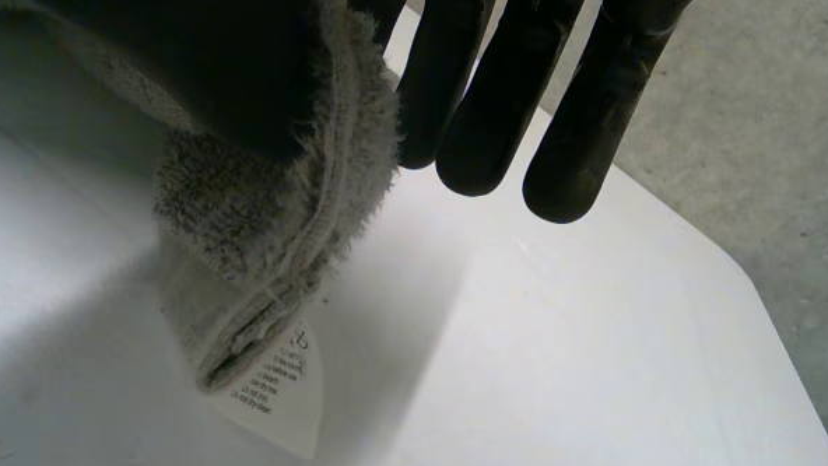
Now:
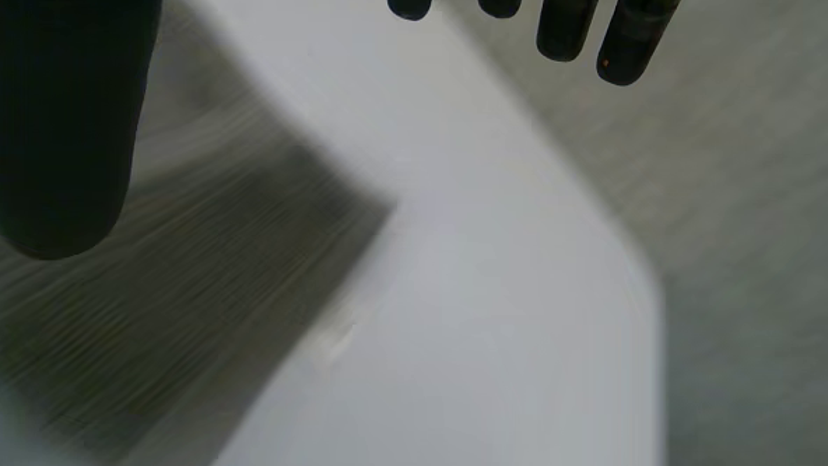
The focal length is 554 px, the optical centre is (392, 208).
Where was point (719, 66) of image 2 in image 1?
[737, 50]
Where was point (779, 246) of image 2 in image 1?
out of view
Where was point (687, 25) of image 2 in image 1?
[695, 19]
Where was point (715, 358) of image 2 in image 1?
[814, 345]
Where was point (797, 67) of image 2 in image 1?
[815, 33]
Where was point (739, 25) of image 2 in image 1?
[745, 8]
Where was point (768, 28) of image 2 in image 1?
[775, 3]
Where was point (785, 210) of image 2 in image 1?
out of view
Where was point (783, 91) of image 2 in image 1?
[808, 58]
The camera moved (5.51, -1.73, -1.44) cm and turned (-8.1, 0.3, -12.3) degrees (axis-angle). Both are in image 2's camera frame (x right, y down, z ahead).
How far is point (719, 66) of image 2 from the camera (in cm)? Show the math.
In image 1: (737, 50)
Lens distortion: small
Without the rotation = (737, 50) rotated by (8.1, -0.3, 12.3) degrees = (783, 44)
Shift in x = 783 - 719 = 64 px
Pixels from centre = 783 - 392 = 391 px
Depth = (focal length * move right - pixels from centre * move ahead) / shift = (554 * 5.51 - 391 * (-1.44)) / 64 = (3052.54 - (-563.04)) / 64 = 3615.58 / 64 = 56.5 cm
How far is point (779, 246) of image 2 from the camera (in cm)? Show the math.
In image 1: out of view, so can't triangulate
Estimated depth ≈ 60.8 cm
